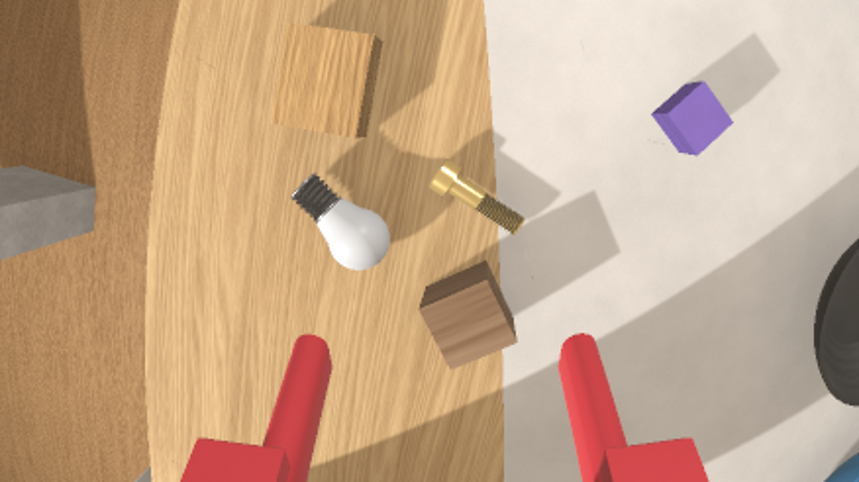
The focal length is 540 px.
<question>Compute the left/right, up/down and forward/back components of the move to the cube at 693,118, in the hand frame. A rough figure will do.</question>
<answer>right: 11 cm, then up: 3 cm, then forward: 10 cm</answer>
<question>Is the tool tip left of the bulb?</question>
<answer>no</answer>
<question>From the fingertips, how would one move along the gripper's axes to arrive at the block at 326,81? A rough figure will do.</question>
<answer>left: 5 cm, then up: 4 cm, then forward: 12 cm</answer>
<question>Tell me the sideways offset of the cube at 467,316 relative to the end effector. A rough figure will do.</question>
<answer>right: 1 cm</answer>
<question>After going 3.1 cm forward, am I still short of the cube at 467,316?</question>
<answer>yes</answer>
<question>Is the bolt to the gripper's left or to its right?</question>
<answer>right</answer>
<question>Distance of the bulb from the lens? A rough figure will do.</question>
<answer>23 cm</answer>
